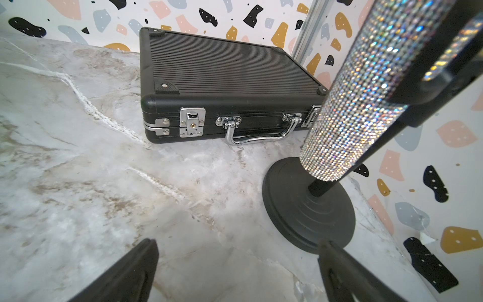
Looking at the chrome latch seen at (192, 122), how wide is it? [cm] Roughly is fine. 3 cm
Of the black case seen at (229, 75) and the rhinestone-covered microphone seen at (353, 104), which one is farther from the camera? the black case
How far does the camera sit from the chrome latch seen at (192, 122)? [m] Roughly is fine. 0.19 m
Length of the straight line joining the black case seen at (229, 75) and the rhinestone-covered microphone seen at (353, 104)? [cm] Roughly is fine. 18 cm
